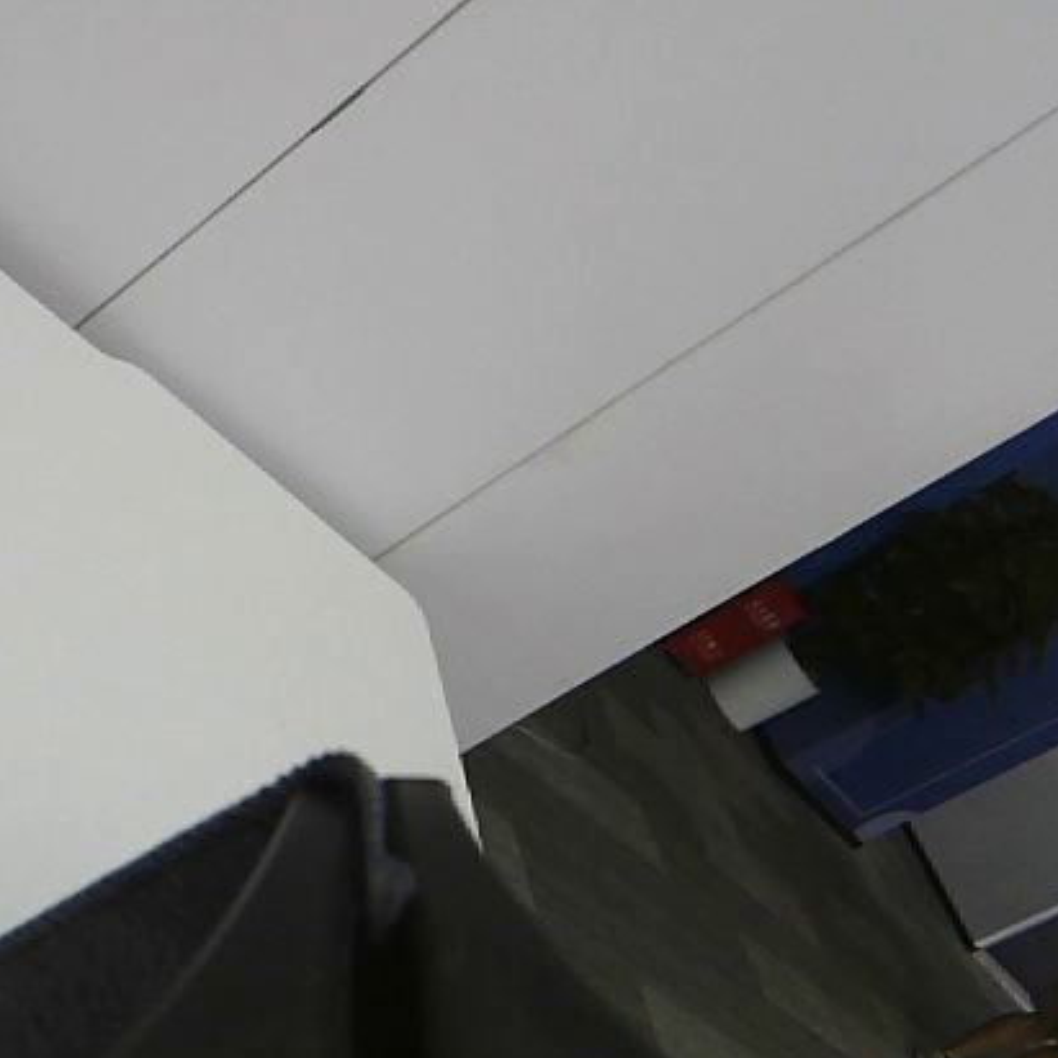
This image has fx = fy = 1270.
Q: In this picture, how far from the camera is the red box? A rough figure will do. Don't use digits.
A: One hundred ninety-eight inches.
